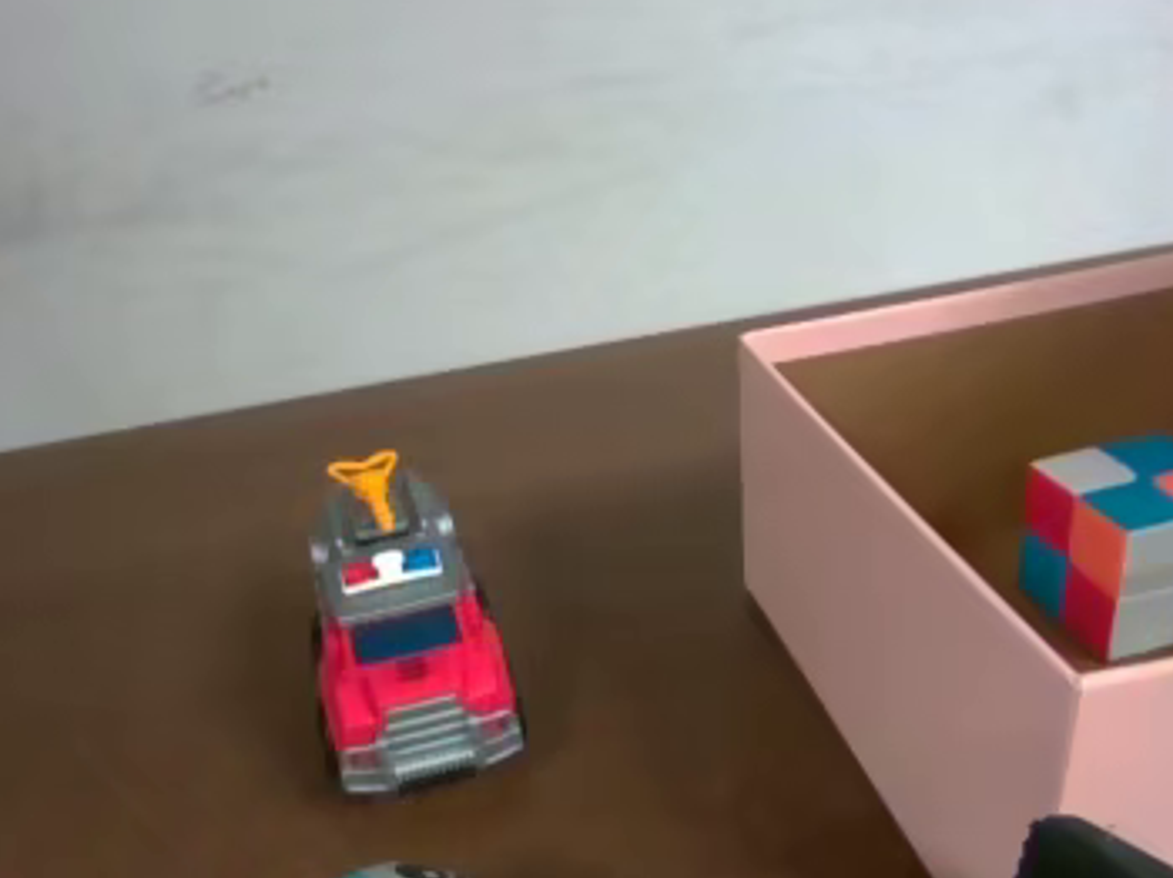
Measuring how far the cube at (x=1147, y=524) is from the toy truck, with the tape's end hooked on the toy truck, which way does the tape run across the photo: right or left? right
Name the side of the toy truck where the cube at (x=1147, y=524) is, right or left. right
